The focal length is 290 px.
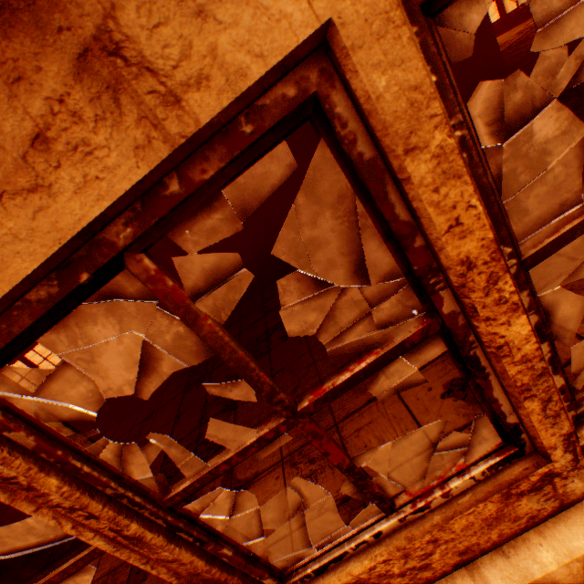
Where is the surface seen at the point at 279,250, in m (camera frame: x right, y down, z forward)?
(-0.32, -1.09, 7.66)

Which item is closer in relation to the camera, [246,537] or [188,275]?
[246,537]

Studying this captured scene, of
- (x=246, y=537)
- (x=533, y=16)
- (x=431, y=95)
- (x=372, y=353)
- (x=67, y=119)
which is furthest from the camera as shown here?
(x=533, y=16)

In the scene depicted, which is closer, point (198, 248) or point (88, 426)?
point (88, 426)

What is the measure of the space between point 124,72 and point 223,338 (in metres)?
0.61

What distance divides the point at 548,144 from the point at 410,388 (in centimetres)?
371

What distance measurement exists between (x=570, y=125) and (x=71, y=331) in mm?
11403

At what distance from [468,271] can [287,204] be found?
7.58 m

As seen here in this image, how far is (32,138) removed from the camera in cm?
53

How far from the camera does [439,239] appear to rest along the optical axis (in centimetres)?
72

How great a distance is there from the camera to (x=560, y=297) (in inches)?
80.7

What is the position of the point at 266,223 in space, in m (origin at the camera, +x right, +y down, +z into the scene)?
(-0.69, -1.90, 8.05)

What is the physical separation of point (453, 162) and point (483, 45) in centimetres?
977

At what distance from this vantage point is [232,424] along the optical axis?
10.6 ft

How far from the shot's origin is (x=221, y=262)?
827cm

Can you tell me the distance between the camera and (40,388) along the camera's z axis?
12742mm

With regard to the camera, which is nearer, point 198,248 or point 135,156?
point 135,156

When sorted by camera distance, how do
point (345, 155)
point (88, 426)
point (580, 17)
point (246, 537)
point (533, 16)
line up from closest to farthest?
point (345, 155)
point (246, 537)
point (88, 426)
point (580, 17)
point (533, 16)

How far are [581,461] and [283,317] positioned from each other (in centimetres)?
362

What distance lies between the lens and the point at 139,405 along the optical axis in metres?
5.40

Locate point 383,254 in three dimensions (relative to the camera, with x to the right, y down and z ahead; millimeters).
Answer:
(1282, -529, 4082)

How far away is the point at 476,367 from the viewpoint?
96cm

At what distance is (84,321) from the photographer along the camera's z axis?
8.36 m
